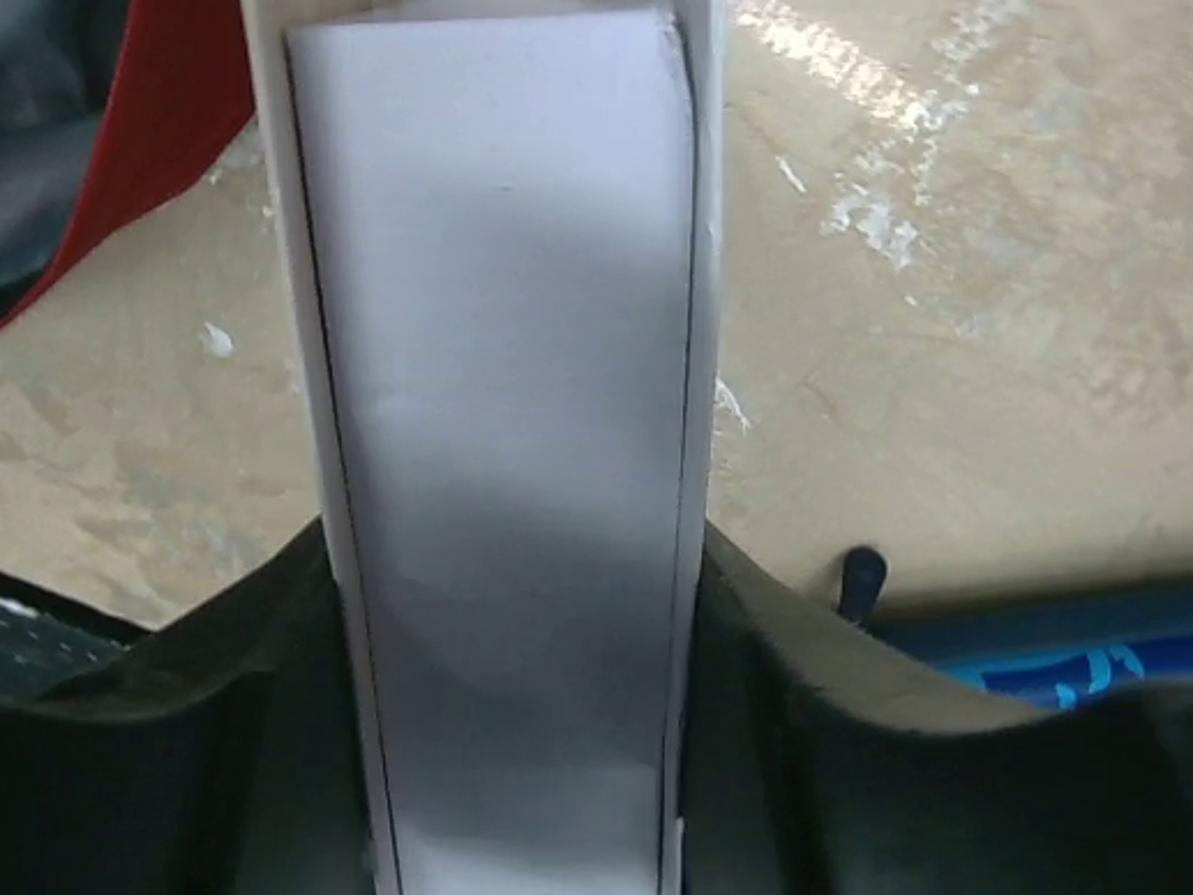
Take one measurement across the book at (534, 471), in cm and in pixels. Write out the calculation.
Physical size ≈ 3.7 cm
Opposite edges: (348, 493), (682, 454)
Size in the image = √((682 - 348)² + (493 - 454)²) = 336 px
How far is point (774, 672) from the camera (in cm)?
7.8
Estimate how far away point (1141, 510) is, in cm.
29.6
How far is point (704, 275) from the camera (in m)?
0.091
